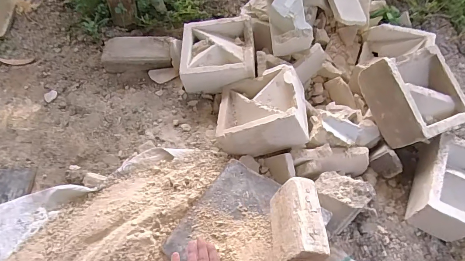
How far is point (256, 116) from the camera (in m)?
0.762
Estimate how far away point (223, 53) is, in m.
0.873
